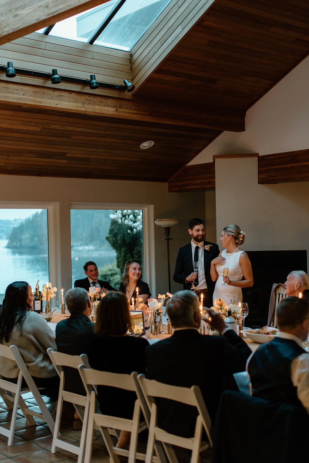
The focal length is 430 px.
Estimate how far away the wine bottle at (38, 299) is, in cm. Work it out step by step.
Opposite edges: (38, 285), (38, 313)
Physical span: about 28.0 cm
Span in pixels = 313 - 285 = 28 px
Distance = focal length * physical span / span in pixels = 430 * 28.0 / 28 = 430.0 cm
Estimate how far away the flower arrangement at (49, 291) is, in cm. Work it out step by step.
Opposite edges: (49, 282), (49, 301)
Physical span: about 19.5 cm
Span in pixels = 301 - 282 = 19 px
Distance = focal length * physical span / span in pixels = 430 * 19.5 / 19 = 441.3 cm
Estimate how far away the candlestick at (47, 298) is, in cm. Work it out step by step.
Opposite edges: (46, 283), (47, 313)
Physical span: about 31.7 cm
Span in pixels = sqrt((47 - 46)^2 + (313 - 283)^2) = 30 px
Distance = focal length * physical span / span in pixels = 430 * 31.7 / 30 = 454.4 cm
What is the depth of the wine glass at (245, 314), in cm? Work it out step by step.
Opposite edges: (243, 302), (243, 329)
Physical span: about 19.8 cm
Span in pixels = 329 - 302 = 27 px
Distance = focal length * physical span / span in pixels = 430 * 19.8 / 27 = 315.3 cm
